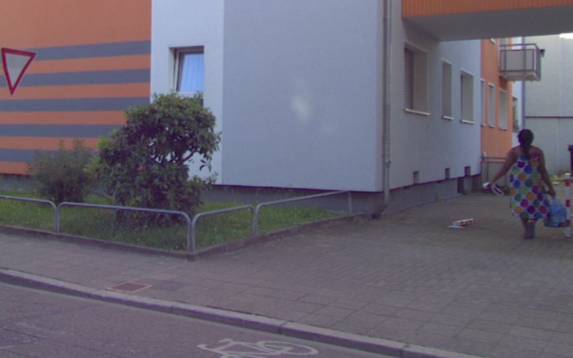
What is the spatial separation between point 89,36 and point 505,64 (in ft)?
53.8

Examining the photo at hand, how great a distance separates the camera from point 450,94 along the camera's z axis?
19.1 metres

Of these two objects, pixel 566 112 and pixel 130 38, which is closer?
pixel 130 38

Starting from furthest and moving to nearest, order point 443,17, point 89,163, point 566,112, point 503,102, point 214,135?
1. point 566,112
2. point 503,102
3. point 443,17
4. point 89,163
5. point 214,135

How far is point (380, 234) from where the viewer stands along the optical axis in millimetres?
11325

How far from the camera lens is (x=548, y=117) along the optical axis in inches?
1318

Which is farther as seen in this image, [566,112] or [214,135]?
[566,112]

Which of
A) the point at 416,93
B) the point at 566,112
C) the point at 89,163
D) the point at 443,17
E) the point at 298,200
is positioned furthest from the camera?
the point at 566,112

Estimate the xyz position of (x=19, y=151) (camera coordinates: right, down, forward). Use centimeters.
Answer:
(-602, -55, 1585)

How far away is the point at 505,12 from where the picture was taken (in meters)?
13.9

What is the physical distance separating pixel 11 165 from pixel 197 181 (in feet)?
25.5

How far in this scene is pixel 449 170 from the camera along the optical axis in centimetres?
1883

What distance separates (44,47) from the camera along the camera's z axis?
15509 millimetres

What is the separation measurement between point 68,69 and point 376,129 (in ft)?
22.3

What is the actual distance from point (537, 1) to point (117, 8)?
786 cm

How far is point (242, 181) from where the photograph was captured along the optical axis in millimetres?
13823

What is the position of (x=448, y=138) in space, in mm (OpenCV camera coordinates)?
(3798, -993, 18595)

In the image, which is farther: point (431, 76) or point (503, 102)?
point (503, 102)

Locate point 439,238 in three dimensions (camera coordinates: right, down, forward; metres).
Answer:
(2.09, 0.79, 11.02)

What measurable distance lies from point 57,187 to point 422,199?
8.38 m

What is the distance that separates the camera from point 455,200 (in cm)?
1902

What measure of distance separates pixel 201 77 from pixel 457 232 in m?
5.61

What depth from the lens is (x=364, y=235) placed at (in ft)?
36.7
